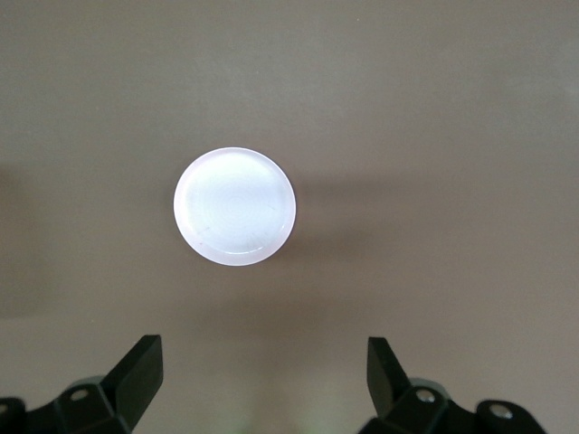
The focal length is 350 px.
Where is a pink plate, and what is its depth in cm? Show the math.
Pixel: (235, 206)
Endpoints: (174, 207), (296, 207)
Size in pixels = 296 - 174 = 122 px
True size ≈ 18.6 cm
Depth = focal length * true size / size in pixels = 350 * 18.6 / 122 = 53.4 cm
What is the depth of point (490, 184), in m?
0.55
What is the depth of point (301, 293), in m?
0.59
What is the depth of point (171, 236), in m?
0.56
